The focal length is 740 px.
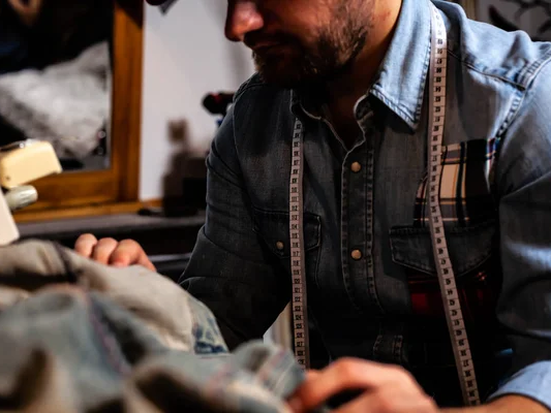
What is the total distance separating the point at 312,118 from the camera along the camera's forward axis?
1.07m

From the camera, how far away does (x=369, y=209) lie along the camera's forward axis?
101cm

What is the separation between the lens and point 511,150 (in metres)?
0.90

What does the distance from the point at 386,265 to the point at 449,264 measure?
10 centimetres

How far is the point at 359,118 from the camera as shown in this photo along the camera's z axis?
1.00 metres

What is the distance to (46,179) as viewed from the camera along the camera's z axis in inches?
81.2

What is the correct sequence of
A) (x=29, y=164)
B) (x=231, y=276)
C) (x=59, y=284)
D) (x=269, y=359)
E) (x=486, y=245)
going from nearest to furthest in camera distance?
(x=269, y=359)
(x=59, y=284)
(x=29, y=164)
(x=486, y=245)
(x=231, y=276)

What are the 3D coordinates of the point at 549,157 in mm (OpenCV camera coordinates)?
(316, -57, 860)

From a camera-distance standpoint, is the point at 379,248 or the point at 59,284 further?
the point at 379,248

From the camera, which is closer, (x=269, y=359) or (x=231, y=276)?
(x=269, y=359)

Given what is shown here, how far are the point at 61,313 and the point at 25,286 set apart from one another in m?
0.12

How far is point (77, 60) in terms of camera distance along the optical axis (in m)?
2.06

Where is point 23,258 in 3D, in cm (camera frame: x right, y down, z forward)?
(-19, 4, 57)

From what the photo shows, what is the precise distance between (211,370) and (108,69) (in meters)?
1.79

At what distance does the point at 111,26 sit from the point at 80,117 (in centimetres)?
27

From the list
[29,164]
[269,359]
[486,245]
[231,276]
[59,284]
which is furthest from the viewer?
[231,276]

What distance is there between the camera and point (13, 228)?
2.25 ft

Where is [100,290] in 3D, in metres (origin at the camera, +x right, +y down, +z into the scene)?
(-0.13, 0.06, 0.57)

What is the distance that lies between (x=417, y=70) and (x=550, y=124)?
20 cm

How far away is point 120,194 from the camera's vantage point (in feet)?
7.28

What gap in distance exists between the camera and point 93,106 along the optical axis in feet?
6.89

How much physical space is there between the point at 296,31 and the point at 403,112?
0.18 m

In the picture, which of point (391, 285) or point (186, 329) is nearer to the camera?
point (186, 329)
